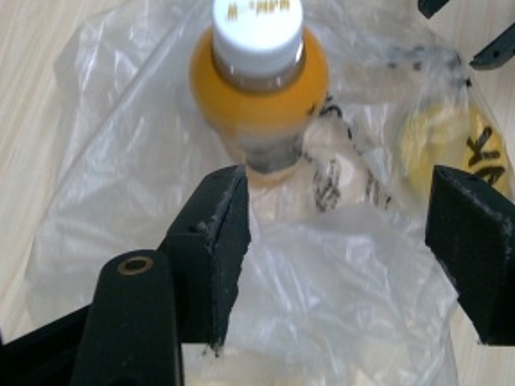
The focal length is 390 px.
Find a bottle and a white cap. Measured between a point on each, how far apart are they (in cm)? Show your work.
Bottle: at (259, 72), depth: about 13.4 cm
White cap: at (255, 4), depth: about 12.4 cm
Offset in the image plane: about 1.9 cm
Depth offset = 13.4 - 12.4 = 1.0 cm
Total distance = sqrt(offset in the image plane^2 + depth offset^2) = sqrt(1.9^2 + 1.0^2) = 2.1 cm
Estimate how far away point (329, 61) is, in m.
0.276
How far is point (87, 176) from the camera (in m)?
0.173
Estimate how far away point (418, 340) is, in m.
0.199
